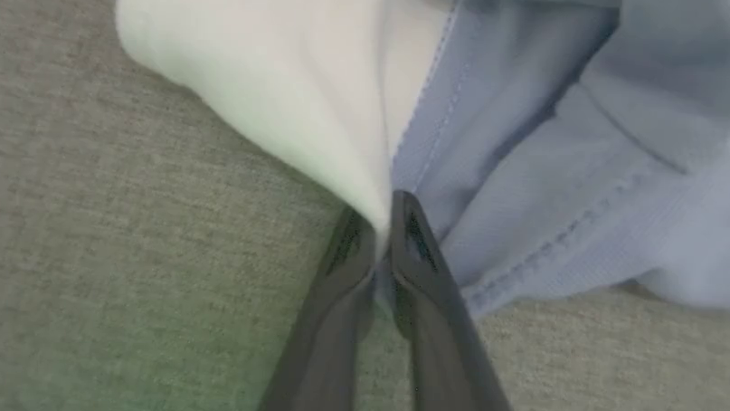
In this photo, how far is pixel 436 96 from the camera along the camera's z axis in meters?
0.108

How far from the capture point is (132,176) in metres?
0.096

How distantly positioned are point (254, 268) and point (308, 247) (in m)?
0.012

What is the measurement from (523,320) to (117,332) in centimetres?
8.8

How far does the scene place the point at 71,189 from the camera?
9.4 cm

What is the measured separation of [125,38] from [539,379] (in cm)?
12.0

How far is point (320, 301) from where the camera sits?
0.246 feet

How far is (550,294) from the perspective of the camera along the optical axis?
9.8 cm

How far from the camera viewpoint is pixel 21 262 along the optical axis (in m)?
0.090

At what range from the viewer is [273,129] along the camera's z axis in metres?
0.094

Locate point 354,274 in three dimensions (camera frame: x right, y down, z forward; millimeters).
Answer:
(-2, 12, 80)

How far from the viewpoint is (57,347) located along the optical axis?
8.9cm

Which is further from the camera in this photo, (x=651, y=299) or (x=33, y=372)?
(x=651, y=299)

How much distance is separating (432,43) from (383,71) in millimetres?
15

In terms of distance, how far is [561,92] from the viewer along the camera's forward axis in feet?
0.352

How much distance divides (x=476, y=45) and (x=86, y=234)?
101 millimetres

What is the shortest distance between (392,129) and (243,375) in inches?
2.49

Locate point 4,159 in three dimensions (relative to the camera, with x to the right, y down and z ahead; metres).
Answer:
(-0.078, -0.010, 0.092)

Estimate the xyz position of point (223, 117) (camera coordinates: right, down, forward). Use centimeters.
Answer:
(-3.2, -2.0, 9.7)
